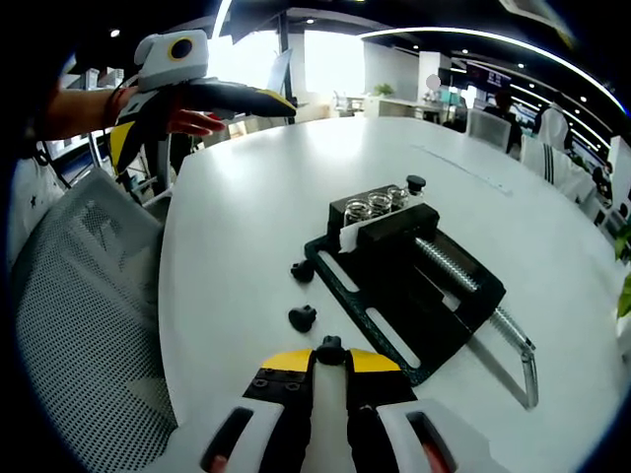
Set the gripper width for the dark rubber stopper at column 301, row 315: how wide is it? around 1.8 centimetres
